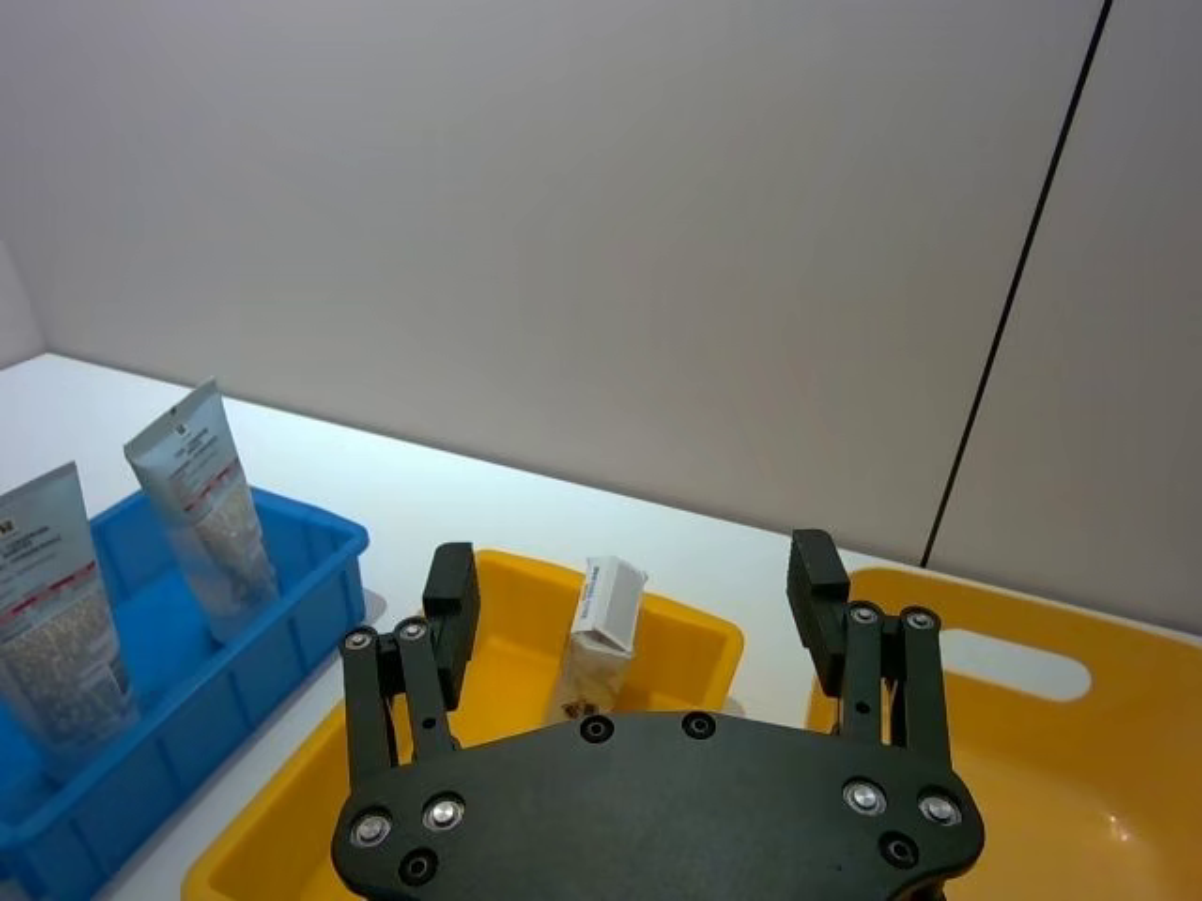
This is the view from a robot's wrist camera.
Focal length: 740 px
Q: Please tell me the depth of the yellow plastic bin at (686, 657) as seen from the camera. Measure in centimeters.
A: 43.8 cm
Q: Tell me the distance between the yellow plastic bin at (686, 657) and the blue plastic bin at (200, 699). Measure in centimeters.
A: 26.5 cm
